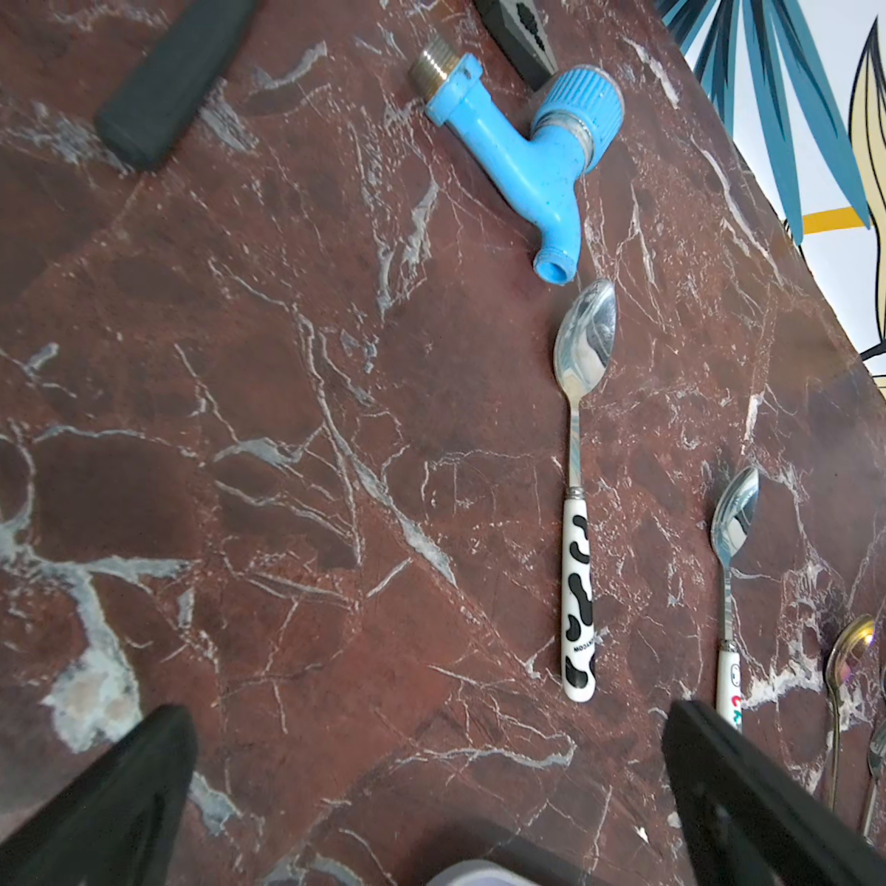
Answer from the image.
how much further forward from the fingertips to the cow-patterned handle at column 578, row 492
Give it in cm. Answer in a sentence. -> Along the gripper's pointing direction, the cow-patterned handle at column 578, row 492 lies ahead of the fingertips by 13.7 centimeters.
L/R offset to the cow-patterned handle at column 578, row 492 from the tips (cm)? Answer in a sentence. -> In the left-right direction, the cow-patterned handle at column 578, row 492 is displaced from the claw by 7.1 centimeters right.
